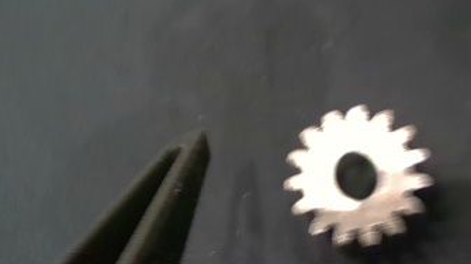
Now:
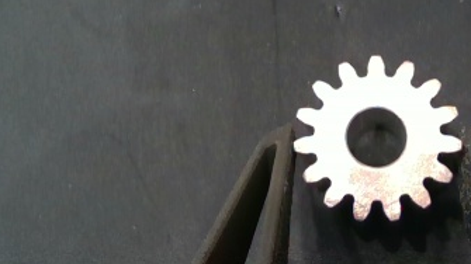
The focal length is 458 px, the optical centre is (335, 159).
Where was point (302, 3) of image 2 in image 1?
[288, 42]
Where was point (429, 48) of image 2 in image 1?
[399, 81]
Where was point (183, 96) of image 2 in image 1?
[184, 125]
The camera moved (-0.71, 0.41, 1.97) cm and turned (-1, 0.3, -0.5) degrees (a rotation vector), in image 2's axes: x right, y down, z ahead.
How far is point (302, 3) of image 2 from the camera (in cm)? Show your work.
In image 1: (288, 42)
Lens distortion: small
With the camera's turn undone = (288, 42) rotated by (1, -0.3, 0.5) degrees = (286, 33)
Disparity in y = 33 − 3 = 30 px
Pixels from centre = 33 − 159 = -126 px
Depth = (focal length × move down − pixels from centre × move ahead) / disparity = (458 × 0.41 − (-126) × 1.97) / 30 = (187.78 − (-248.22)) / 30 = 436 / 30 = 14.5 cm
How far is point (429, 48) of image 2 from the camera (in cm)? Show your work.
In image 1: (399, 81)
Lens distortion: small
With the camera's turn undone = (399, 81) rotated by (1, -0.3, 0.5) degrees = (397, 73)
Disparity in x = 397 − 429 = -32 px
Pixels from centre = 397 − 335 = 62 px
Depth = (focal length × move right − pixels from centre × move ahead) / disparity = (458 × (-0.71) − 62 × 1.97) / (-32) = (-325.18 − 122.14) / (-32) = -447.32 / (-32) = 14.0 cm
